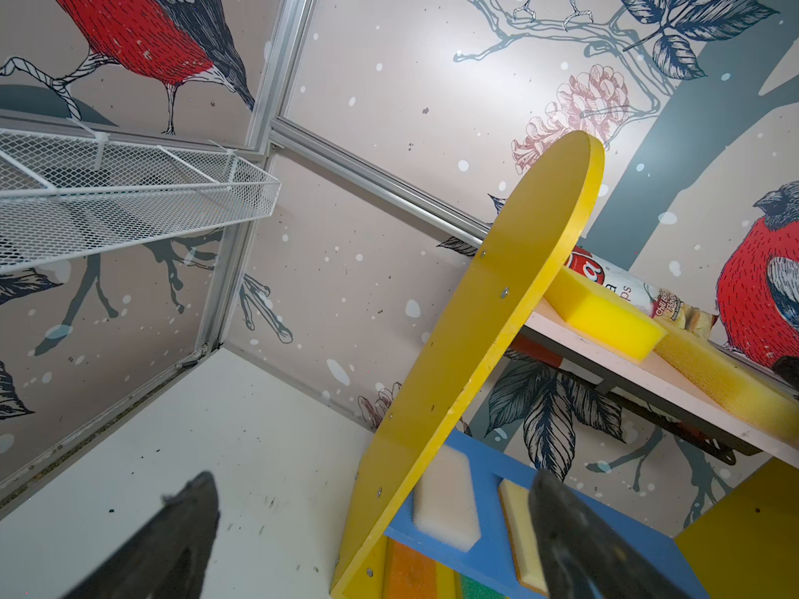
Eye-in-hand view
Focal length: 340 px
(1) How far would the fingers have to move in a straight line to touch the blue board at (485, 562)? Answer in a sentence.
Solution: The separation between the fingertips and the blue board at (485, 562) measures 0.385 metres.
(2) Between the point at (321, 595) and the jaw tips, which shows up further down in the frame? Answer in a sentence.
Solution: The point at (321, 595) is further down in the frame.
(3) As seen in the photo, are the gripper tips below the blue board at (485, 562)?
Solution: No.
